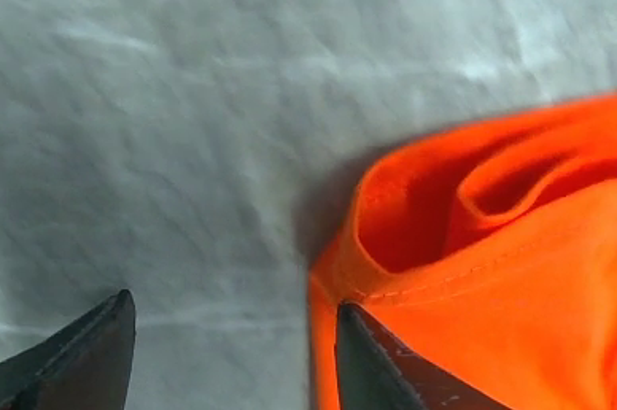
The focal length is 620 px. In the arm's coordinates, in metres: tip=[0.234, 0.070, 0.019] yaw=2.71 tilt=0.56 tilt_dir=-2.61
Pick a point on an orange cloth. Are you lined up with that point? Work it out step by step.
Orange cloth: at (570, 255)
Going straight down, the gripper lands at: (219, 289)
Error right in the image ≈ 0.101 m
Error up in the image ≈ 0.001 m
Image right, in the arm's axes = (cos(yaw), sin(yaw)) = (cos(2.71), sin(2.71)) = (-0.908, 0.418)
Image up, in the arm's axes = (-sin(yaw), cos(yaw)) = (-0.418, -0.908)
Move = error right * image right + error up * image up = 0.101 * (-0.908, 0.418) + 0.001 * (-0.418, -0.908) = (-0.092, 0.041) m
Target = tip + move = (0.234, 0.070) + (-0.092, 0.041) = (0.142, 0.111) m
Distance to move = sqrt((-0.092)^2 + 0.041^2) = 0.101 m
Lined up (within 0.02 m)? 0.101 >= 0.02, so no
